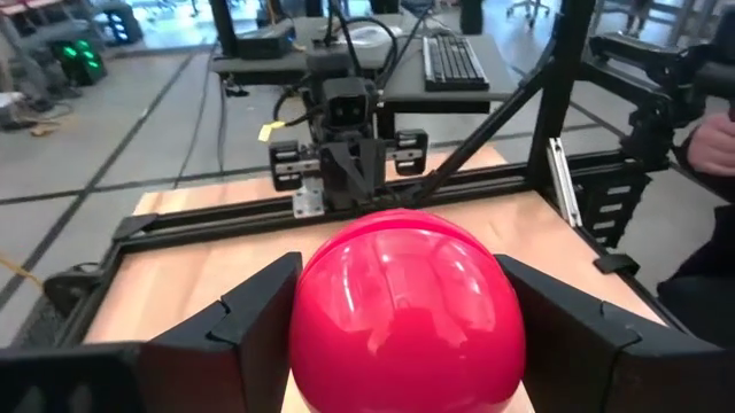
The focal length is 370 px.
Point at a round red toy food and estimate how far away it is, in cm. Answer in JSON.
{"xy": [407, 344], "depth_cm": 6.9}
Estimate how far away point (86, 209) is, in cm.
218.2
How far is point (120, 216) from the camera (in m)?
2.119
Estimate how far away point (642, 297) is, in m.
0.487
